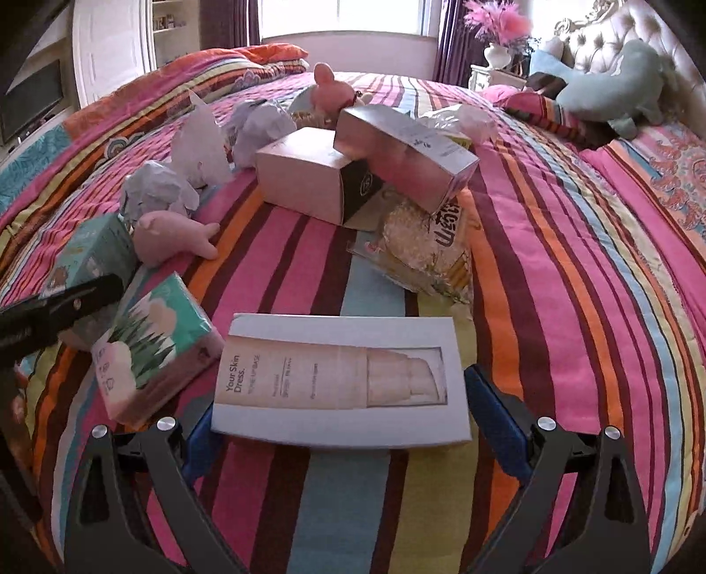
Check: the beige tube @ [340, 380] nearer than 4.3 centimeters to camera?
no
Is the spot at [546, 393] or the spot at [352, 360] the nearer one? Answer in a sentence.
Between the spot at [546, 393] and the spot at [352, 360], the one that comes first in depth is the spot at [352, 360].
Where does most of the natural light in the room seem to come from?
It seems to come from the bright window at the back of the room.
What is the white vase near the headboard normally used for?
Holding flowers
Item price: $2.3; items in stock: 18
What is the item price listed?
$2.3
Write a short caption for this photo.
A gripper reaches over boxes, packets and soft toys scattered on a colourful striped bedspread.
